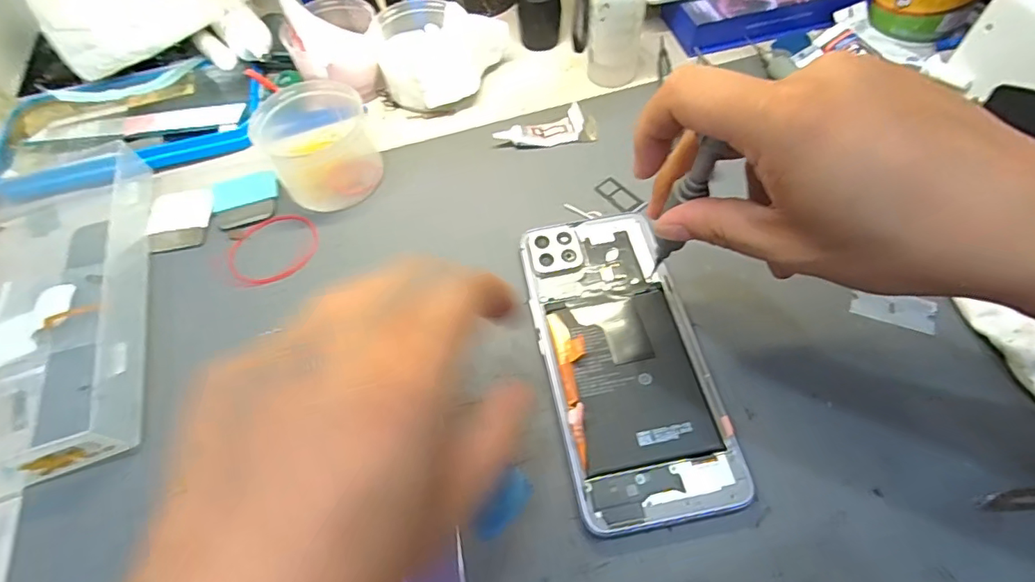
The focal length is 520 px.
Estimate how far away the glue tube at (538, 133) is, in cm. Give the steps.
Edge pixels: (491, 135), (593, 120)
Actual size across the line of sight ~ 6.7 cm
Size in the image = sqrt((593 - 491)**2 + (135 - 120)**2) = 103 px
Distance = focal length * actual size / size in the image = 520 * 6.7 / 103 = 33.8 cm
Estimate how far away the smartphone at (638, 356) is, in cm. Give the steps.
Edge pixels: (598, 217), (673, 524)
Actual size across the line of sight ~ 15.4 cm
Size in the image = sqrt((673 - 598)**2 + (524 - 217)**2) = 316 px
Distance = focal length * actual size / size in the image = 520 * 15.4 / 316 = 25.3 cm
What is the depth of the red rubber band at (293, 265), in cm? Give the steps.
Edge pixels: (228, 270), (318, 230)
Actual size across the line of sight ~ 5.8 cm
Size in the image = sqrt((318 - 228)**2 + (270 - 230)**2) = 98 px
Distance = focal length * actual size / size in the image = 520 * 5.8 / 98 = 30.8 cm
